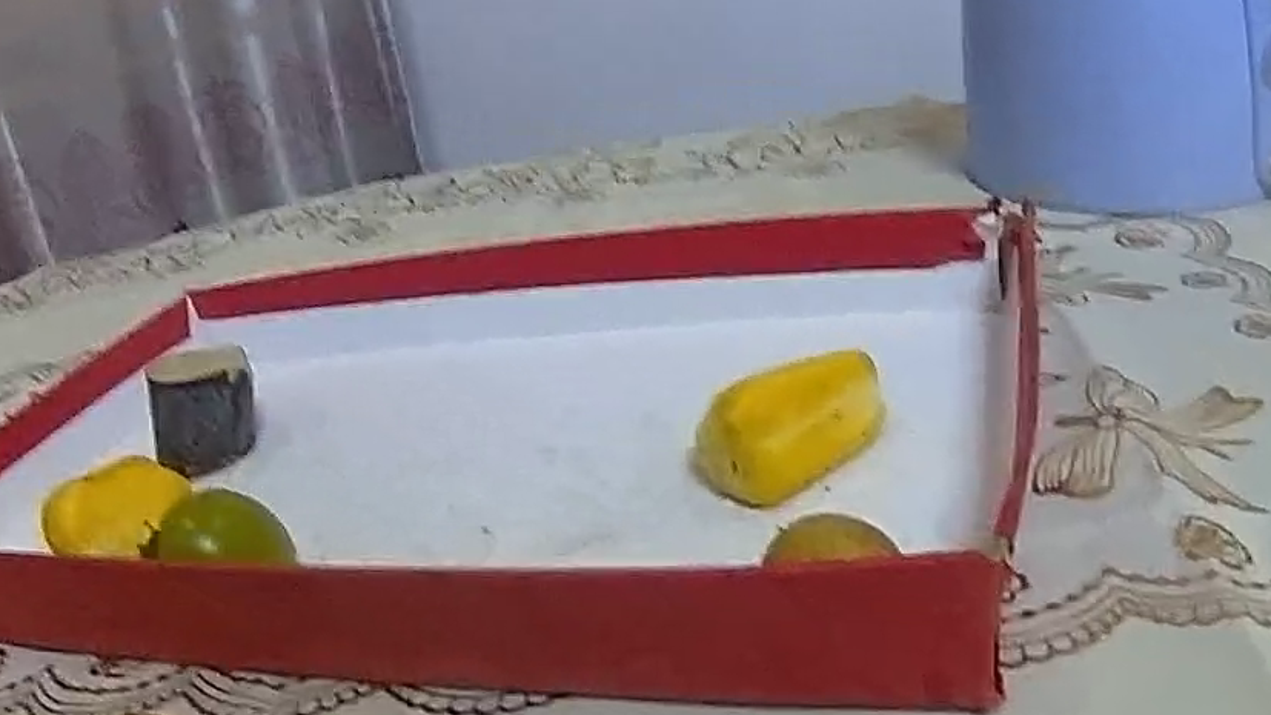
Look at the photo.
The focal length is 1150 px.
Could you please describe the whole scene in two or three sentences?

A shallow box with red outer sides and a white interior sits on a table covered with a cream cloth patterned in brown. Inside it are two yellow pieces, a green round fruit, another round yellowish-green item and a short dark cylinder with a pale top. Behind the box are a light blue container, a plain wall and a curtain.

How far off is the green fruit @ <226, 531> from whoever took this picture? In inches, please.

9.6 in

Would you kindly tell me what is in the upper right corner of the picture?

A light blue container

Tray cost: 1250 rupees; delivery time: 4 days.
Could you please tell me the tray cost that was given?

1250 rupees

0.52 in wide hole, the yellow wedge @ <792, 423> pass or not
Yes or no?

No

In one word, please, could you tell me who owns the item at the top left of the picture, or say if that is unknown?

Unknown

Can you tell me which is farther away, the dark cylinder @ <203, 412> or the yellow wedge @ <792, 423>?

The dark cylinder

